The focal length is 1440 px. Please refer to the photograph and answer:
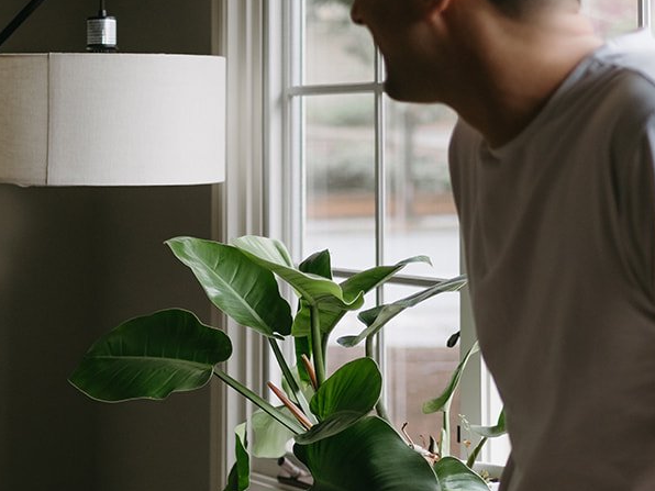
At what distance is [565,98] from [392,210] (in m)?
1.38

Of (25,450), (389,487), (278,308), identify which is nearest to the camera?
(389,487)

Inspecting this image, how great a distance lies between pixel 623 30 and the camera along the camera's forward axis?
6.59 ft

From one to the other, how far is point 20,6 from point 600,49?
9.33ft

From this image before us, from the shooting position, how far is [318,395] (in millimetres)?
2017

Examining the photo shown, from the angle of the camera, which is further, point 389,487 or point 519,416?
point 389,487

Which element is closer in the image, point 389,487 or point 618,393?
point 618,393

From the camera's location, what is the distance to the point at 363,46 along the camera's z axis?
268 cm

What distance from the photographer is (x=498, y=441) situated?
227 cm

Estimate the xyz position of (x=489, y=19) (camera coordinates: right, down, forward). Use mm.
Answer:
(127, -180, 1204)

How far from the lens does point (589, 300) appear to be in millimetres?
1134

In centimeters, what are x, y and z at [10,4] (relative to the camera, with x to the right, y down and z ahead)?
(-83, -63, 378)

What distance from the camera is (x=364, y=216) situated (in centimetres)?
263

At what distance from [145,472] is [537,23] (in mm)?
2413

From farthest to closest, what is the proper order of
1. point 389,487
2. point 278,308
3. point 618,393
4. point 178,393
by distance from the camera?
point 178,393 > point 278,308 > point 389,487 > point 618,393

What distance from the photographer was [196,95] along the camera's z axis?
2633mm

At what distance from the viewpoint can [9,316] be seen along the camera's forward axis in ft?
12.5

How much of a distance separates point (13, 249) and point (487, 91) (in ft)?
9.07

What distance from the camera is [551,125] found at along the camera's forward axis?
117 centimetres

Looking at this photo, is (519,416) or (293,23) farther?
(293,23)

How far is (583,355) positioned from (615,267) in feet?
0.28

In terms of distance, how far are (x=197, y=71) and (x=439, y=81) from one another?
1.44m

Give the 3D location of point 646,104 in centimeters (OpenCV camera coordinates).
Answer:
(22, -10, 106)
